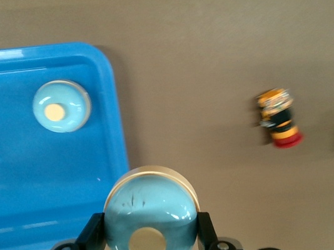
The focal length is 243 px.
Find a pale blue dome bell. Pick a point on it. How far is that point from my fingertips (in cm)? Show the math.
Where the fingertips would meet: at (150, 222), depth ≈ 16.4 cm
Pale blue dome bell: at (150, 224), depth ≈ 13.0 cm
Ahead = object depth - fingertip depth = 13.0 - 16.4 = -3.4 cm
Right of the fingertips ≈ 0.2 cm
Down from the fingertips ≈ -1.1 cm
Straight-line distance = sqrt(ahead^2 + right^2 + down^2) = sqrt((-3.4)^2 + 0.2^2 + (-1.1)^2) = 3.6 cm
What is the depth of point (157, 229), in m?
0.129
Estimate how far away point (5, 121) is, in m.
0.299
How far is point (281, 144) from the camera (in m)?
0.327
